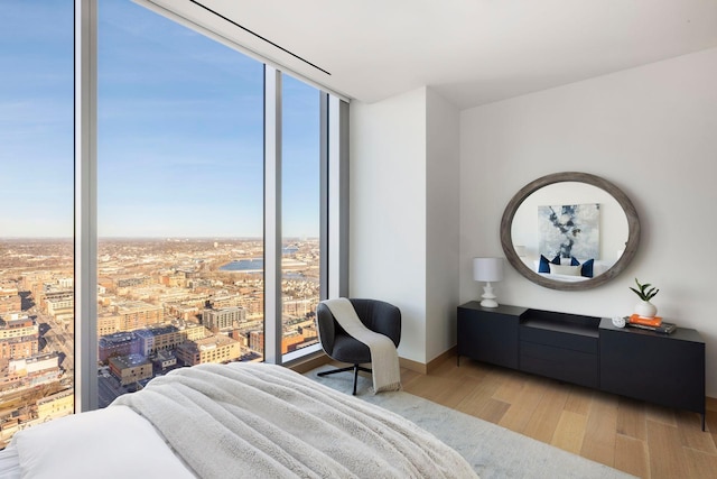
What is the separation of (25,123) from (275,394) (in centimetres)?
200

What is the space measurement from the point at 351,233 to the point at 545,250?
1965mm

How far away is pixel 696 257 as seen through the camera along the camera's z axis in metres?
2.54

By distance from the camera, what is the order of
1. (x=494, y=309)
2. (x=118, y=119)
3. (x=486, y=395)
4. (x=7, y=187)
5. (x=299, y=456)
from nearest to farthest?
(x=299, y=456), (x=7, y=187), (x=118, y=119), (x=486, y=395), (x=494, y=309)

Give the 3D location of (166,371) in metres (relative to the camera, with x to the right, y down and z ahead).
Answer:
(-1.40, 0.96, 2.40)

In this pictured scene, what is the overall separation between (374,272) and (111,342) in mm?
2270

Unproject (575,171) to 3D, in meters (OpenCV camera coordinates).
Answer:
(2.01, -0.63, 3.05)

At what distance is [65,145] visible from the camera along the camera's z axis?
1949 mm

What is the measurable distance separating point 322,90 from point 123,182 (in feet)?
6.69

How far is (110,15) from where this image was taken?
6.88 ft

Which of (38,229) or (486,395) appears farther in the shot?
(486,395)

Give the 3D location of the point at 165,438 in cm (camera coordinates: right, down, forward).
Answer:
(-64, 66, 109)

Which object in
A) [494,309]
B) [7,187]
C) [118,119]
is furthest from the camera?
[494,309]

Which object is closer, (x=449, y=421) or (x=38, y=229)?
(x=38, y=229)

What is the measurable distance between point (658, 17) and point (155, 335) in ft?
13.1

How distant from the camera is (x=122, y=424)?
1090mm

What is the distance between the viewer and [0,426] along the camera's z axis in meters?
1.76

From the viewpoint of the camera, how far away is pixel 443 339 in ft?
11.2

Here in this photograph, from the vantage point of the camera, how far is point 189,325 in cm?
254

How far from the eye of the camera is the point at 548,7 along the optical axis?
6.67 ft

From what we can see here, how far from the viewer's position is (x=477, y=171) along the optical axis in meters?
3.62

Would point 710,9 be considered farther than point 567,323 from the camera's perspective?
No

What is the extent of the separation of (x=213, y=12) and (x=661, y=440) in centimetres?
400
